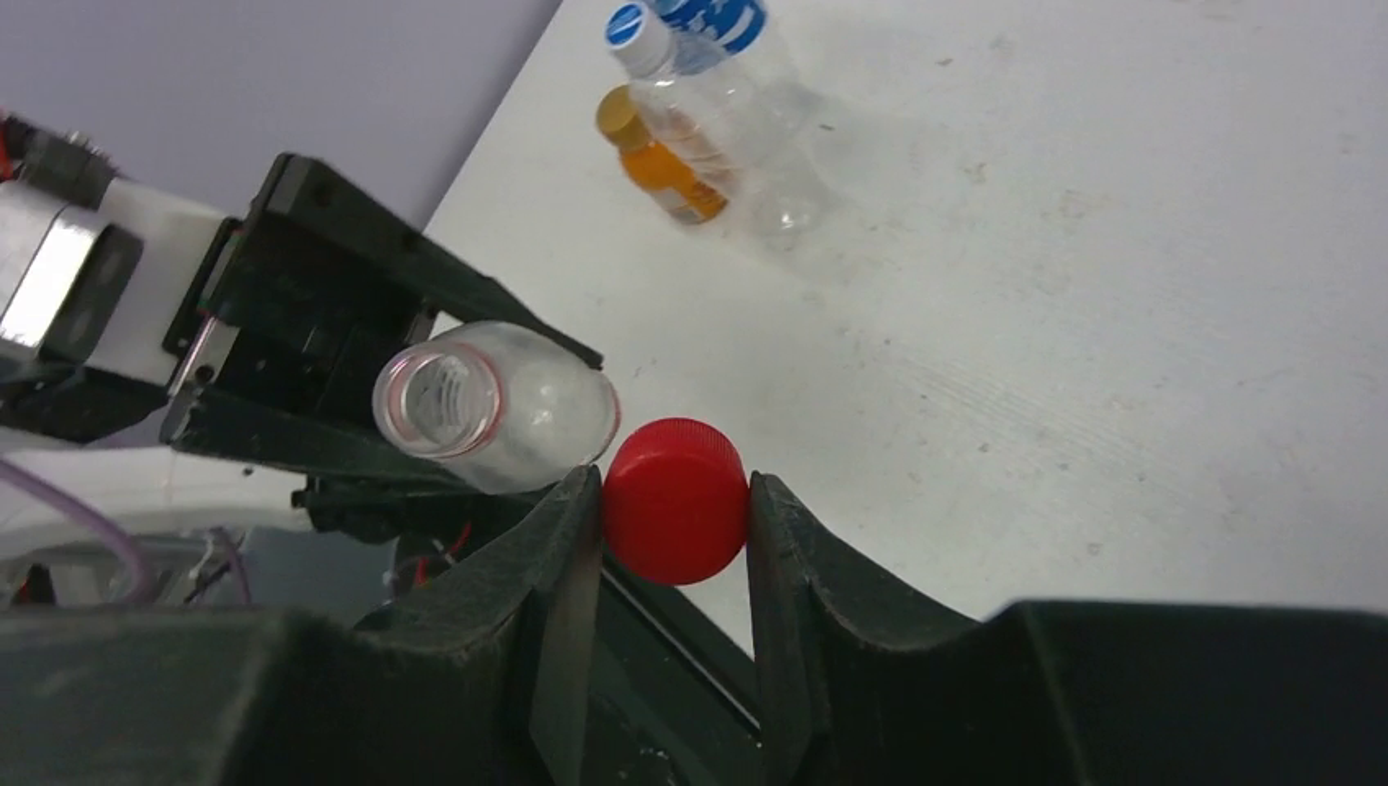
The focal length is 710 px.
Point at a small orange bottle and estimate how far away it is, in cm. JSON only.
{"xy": [652, 164], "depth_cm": 51.7}
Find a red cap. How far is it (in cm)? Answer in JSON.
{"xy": [676, 492], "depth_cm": 13.6}
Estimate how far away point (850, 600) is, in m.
0.080
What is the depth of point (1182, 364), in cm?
38.3
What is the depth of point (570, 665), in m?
0.104
